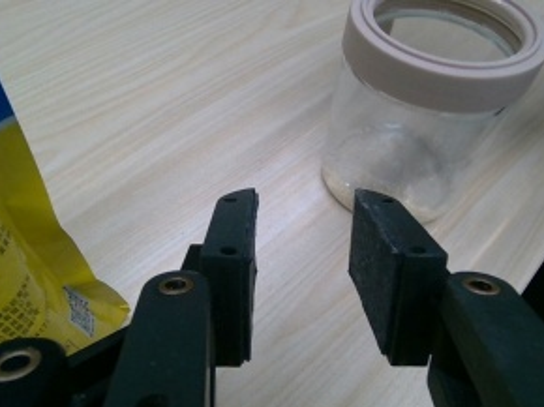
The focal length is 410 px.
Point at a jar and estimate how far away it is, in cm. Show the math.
Pixel: (471, 44)
Endpoints: (336, 89), (497, 115)
Span in pixels = √((497 - 336)² + (115 - 89)²) = 163 px
Real span ≈ 7.4 cm
Distance from the camera = focal length · real span / span in pixels = 410 · 7.4 / 163 = 18.6 cm
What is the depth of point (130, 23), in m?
0.33
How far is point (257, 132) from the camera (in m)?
0.26
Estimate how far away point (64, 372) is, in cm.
6.1
